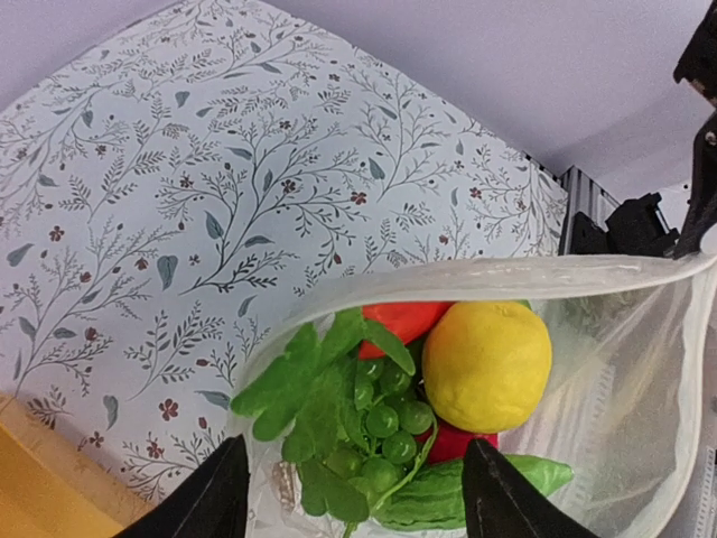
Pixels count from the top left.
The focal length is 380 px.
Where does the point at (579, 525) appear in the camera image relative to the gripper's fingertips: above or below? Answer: In the camera image, the point at (579, 525) is below the gripper's fingertips.
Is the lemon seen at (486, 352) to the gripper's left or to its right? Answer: Right, judging by the image.
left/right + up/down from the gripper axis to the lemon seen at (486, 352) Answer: Go 2.4 in right and 1.0 in down.
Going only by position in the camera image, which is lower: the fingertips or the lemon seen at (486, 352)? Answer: The fingertips are lower in the camera image.
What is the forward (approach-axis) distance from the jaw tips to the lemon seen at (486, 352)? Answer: Close to 2.9 in.
